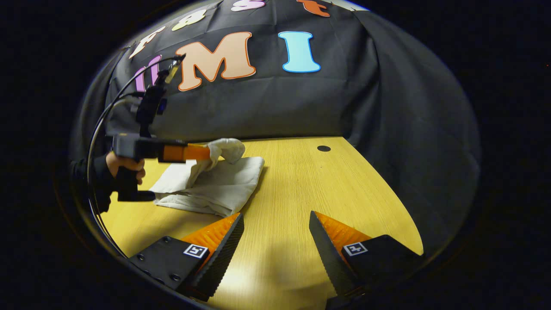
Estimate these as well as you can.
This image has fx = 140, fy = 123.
The estimated distance from the yellow table @ (310,193) to the white trousers @ (215,185) is 24.0cm.
The Euclidean distance from the black cloth wall @ (280,103) to point (282,70) measures 16.2cm.
The z-distance from the camera to the black cloth wall @ (280,103) is 52.5cm.
